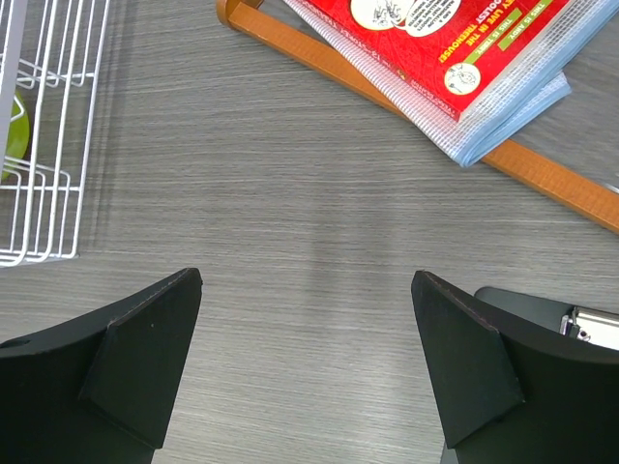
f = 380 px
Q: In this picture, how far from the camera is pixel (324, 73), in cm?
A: 30.2
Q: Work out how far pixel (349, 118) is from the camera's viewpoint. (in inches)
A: 12.3
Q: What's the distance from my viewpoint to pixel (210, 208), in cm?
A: 33.4
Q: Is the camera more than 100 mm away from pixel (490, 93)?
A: yes
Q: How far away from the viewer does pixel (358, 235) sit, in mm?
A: 301
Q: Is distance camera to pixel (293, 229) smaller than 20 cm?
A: no
